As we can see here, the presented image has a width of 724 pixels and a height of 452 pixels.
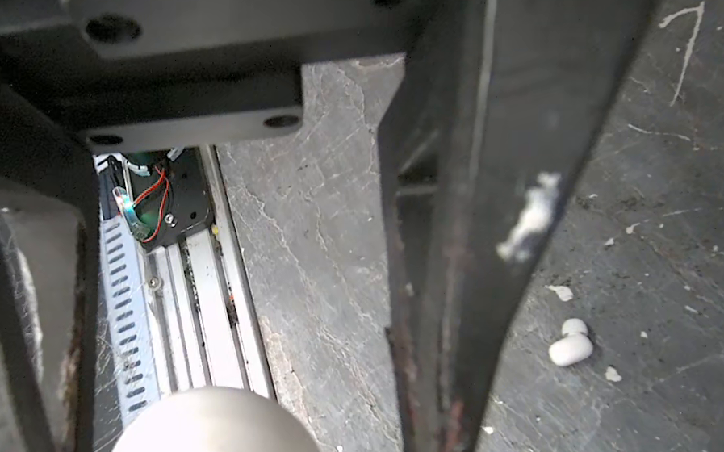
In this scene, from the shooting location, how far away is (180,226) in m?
0.443

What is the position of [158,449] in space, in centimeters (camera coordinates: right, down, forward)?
(-2.8, 2.9, 6.9)

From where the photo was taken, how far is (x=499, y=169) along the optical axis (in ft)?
0.251

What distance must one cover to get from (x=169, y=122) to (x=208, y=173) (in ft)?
1.219

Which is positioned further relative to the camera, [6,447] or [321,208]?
[321,208]

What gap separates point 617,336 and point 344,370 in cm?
15.9

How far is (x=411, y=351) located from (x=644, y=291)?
0.307 metres

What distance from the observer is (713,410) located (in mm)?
331

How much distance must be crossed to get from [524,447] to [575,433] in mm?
27

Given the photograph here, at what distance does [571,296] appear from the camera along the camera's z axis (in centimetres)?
36.8

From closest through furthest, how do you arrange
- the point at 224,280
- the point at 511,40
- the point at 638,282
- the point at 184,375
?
the point at 511,40 → the point at 638,282 → the point at 184,375 → the point at 224,280

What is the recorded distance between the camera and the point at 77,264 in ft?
0.344

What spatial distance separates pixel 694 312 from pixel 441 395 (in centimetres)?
31.7

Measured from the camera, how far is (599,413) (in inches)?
13.34

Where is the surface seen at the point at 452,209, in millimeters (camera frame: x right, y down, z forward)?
(11, -2, 79)

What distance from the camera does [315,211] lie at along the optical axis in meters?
0.429

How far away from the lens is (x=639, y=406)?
1.106ft

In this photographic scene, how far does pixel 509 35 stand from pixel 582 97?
11 millimetres

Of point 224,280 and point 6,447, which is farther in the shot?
point 224,280

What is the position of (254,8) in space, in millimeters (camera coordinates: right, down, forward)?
(-15, -27, 76)

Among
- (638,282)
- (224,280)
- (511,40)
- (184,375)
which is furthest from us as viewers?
(224,280)

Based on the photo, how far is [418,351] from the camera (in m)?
0.090

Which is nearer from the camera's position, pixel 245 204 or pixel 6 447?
pixel 6 447
